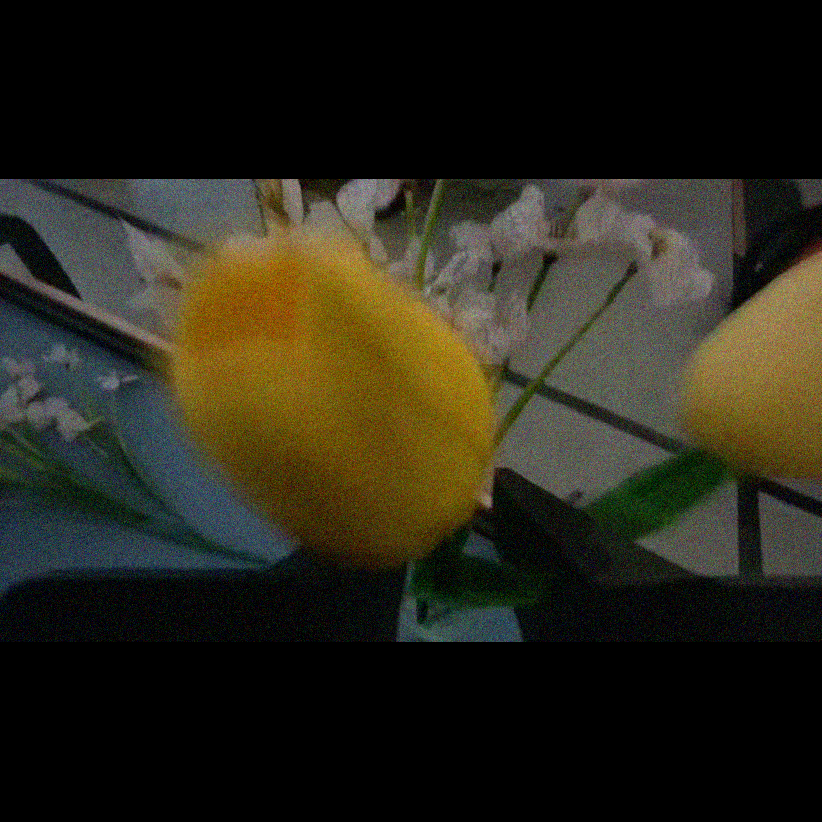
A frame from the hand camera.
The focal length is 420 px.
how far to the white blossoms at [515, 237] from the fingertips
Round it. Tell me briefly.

7 centimetres.

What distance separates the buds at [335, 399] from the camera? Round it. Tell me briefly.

Around 6 centimetres.

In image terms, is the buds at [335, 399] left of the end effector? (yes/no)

yes

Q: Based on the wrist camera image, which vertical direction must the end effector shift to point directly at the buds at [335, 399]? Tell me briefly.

Up in the wrist-cam view.

